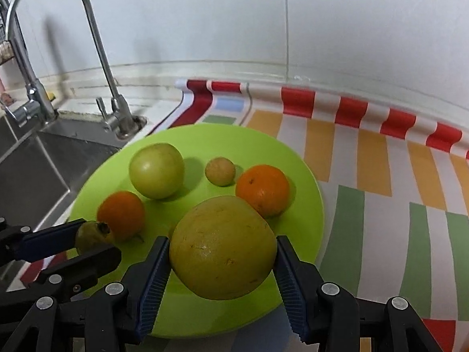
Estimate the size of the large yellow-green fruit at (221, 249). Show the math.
Real size ≈ 4.5 cm
Edges: (186, 286), (258, 213)
Size in pixels = √((258 − 186)² + (286 − 213)²) = 103 px
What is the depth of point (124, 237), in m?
0.18
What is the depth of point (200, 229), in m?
0.10
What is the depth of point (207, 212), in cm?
10.6
